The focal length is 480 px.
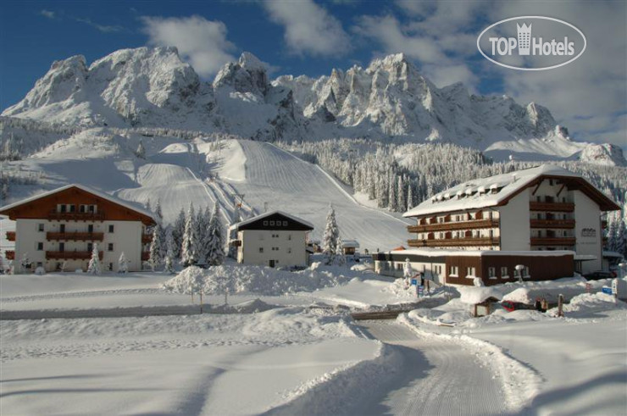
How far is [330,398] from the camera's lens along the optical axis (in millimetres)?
13141

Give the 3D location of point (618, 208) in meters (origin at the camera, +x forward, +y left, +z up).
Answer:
(56.62, -35.70, -0.10)

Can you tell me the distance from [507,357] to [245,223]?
162ft

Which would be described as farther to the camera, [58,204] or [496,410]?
[58,204]

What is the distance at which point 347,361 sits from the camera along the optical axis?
17234mm

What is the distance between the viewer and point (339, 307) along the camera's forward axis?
36.2 metres

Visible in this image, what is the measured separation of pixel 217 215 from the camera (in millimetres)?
67750

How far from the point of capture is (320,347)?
2058 cm

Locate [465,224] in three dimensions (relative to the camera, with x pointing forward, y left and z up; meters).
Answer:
(54.53, -17.12, -1.81)

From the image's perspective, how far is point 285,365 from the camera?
1714 cm

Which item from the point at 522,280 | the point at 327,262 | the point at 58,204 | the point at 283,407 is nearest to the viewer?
the point at 283,407

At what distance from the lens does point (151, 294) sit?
39.0 meters

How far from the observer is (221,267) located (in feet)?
151

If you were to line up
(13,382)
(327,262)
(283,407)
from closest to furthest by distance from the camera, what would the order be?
(283,407) → (13,382) → (327,262)

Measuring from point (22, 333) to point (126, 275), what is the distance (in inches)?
902

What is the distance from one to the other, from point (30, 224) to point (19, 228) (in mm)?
1025

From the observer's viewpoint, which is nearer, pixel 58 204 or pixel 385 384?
pixel 385 384

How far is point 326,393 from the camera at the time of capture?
43.7 ft

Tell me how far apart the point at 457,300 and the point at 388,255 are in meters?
24.9

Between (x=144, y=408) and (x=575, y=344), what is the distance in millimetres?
14856

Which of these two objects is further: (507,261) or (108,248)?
(108,248)

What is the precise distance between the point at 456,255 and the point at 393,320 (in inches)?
718

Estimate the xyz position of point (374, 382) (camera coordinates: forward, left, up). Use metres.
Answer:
(15.30, -1.94, -5.51)
